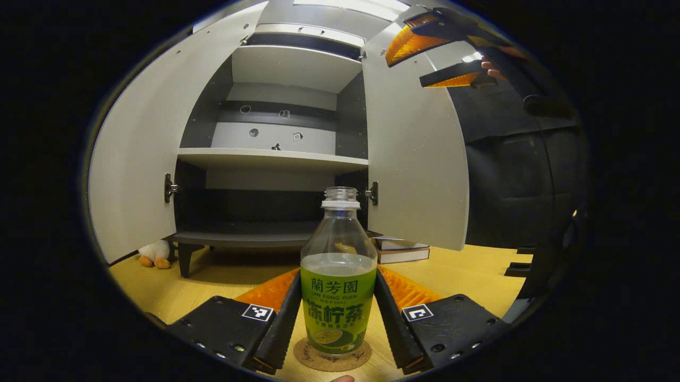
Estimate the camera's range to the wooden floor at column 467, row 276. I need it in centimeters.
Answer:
approximately 32.9 centimeters
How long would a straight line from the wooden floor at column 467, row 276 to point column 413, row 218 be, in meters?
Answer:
approximately 0.297 meters
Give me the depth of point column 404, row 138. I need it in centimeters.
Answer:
approximately 32.3 centimeters
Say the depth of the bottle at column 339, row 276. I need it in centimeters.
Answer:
approximately 9.6 centimeters
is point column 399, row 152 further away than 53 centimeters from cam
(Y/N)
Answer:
N
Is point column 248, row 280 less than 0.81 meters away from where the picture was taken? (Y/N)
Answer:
Y
